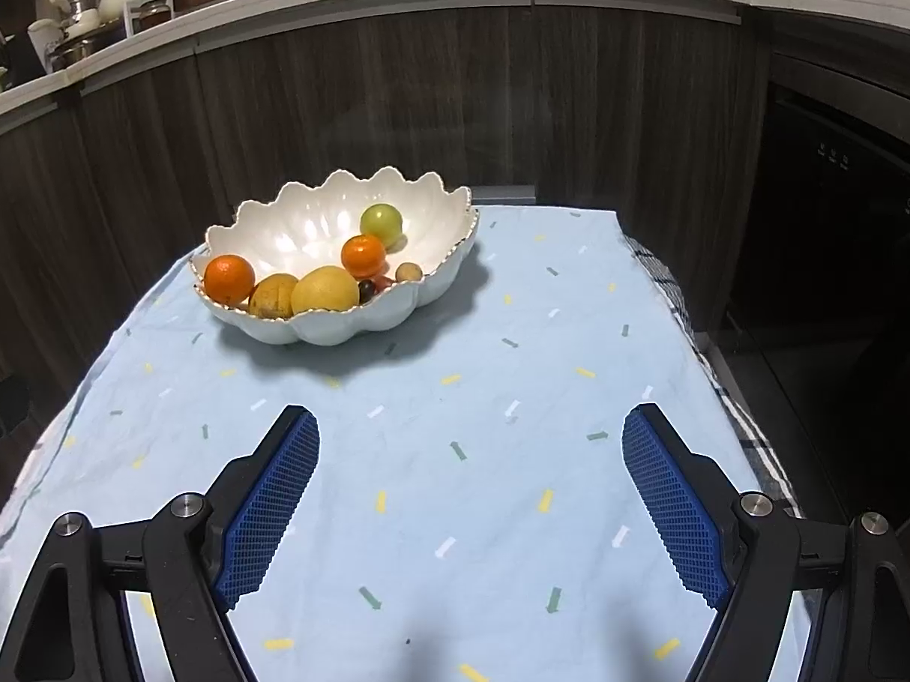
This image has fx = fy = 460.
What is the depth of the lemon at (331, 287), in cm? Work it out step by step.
True size ≈ 5.6 cm
Opposite edges: (291, 290), (358, 286)
Apparent size = sqrt((358 - 291)^2 + (290 - 286)^2) = 67 px
Depth = focal length * true size / apparent size = 460 * 5.6 / 67 = 38.4 cm
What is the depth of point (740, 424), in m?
0.275
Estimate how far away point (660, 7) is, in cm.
58.7
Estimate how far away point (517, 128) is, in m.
0.721
